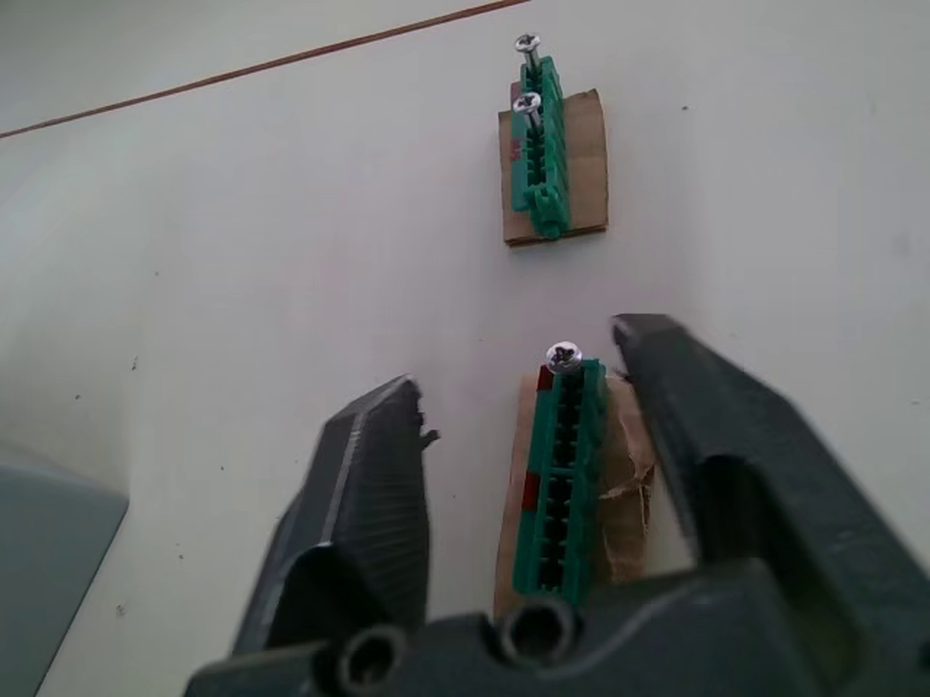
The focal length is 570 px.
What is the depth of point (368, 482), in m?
0.072
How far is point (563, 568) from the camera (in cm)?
9.3
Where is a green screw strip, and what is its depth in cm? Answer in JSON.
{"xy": [560, 463], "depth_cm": 10.3}
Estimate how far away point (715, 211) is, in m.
0.130
